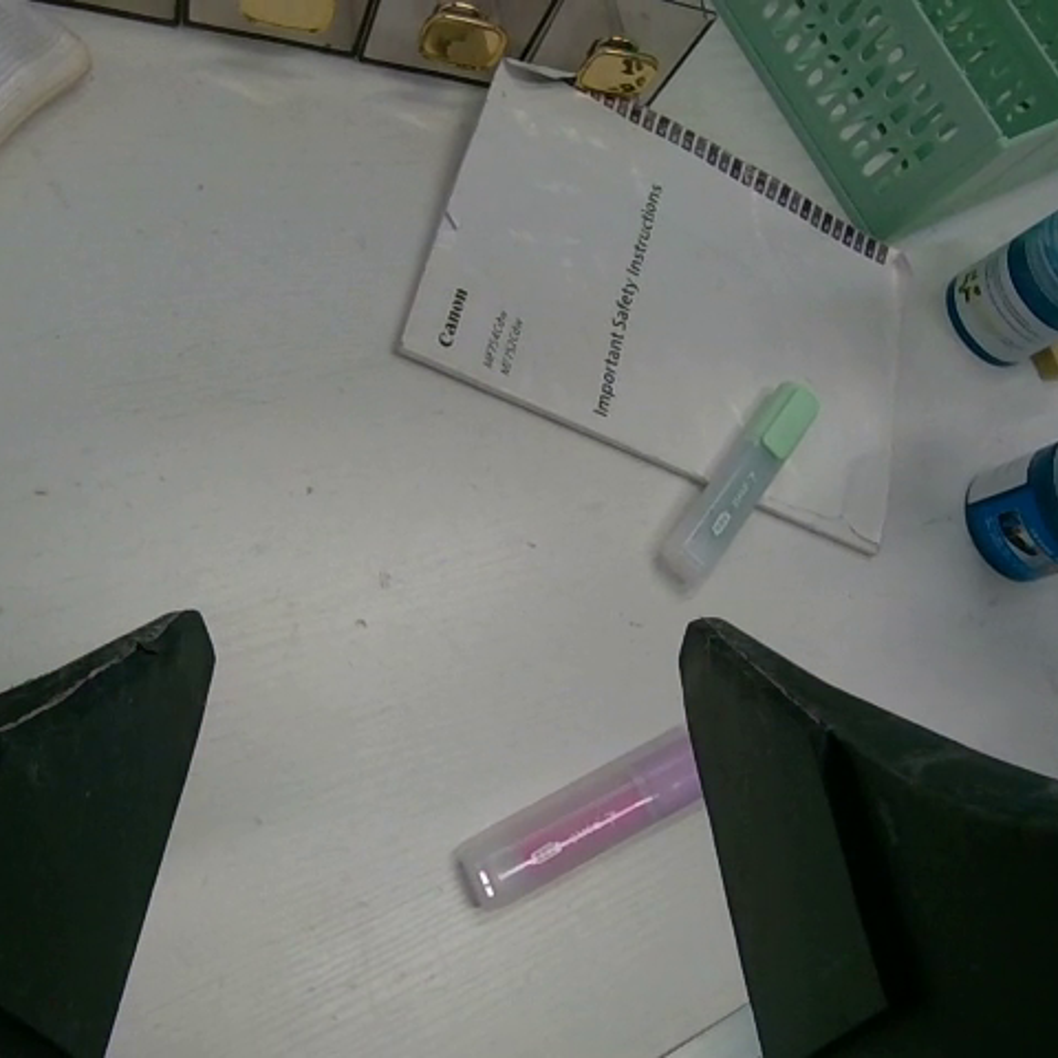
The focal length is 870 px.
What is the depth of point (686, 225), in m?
0.435
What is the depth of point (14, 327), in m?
0.313
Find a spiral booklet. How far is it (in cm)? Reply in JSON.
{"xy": [624, 281], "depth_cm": 41.4}
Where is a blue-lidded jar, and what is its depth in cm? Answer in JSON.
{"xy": [1041, 512], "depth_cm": 42.6}
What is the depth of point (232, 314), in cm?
34.5
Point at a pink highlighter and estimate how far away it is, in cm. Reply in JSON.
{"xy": [649, 783], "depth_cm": 33.6}
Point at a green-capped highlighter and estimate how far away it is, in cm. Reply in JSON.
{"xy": [713, 519], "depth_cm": 38.2}
